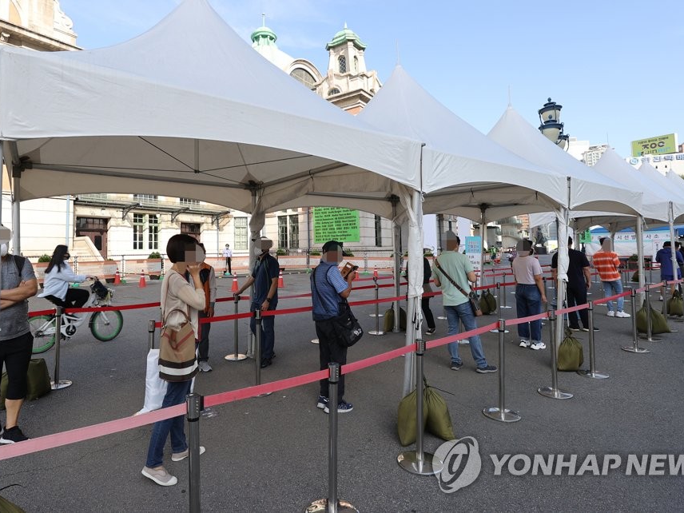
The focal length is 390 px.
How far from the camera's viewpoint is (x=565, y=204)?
665 centimetres

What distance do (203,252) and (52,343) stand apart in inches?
201

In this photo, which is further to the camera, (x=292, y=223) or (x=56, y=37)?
(x=292, y=223)

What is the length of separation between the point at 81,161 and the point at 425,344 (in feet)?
17.0

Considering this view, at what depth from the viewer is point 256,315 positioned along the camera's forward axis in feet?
16.2

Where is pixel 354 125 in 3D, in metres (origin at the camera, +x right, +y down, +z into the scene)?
(0.12, -1.35, 4.02)

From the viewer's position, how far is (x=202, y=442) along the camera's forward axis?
3.60 meters

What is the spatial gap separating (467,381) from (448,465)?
2.21 metres

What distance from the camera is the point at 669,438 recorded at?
3859mm

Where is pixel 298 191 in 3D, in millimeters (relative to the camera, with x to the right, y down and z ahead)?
(-719, -1054, 6278)

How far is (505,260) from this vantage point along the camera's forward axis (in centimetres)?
4012

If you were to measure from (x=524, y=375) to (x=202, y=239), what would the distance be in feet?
103

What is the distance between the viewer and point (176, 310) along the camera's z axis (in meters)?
2.96

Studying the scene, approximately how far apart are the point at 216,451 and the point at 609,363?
5.94 m

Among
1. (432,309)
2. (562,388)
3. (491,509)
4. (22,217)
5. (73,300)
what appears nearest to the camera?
(491,509)

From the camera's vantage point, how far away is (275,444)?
360 centimetres

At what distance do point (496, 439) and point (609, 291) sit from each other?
791 cm

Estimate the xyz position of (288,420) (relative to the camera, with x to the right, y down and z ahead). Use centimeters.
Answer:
(-57, 173, 409)

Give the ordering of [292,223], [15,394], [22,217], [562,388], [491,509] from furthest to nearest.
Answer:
[292,223] → [22,217] → [562,388] → [15,394] → [491,509]

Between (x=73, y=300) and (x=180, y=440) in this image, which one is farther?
(x=73, y=300)

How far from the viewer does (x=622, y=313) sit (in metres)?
10.1

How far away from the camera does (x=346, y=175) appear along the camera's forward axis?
18.5 ft

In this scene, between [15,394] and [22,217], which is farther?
[22,217]
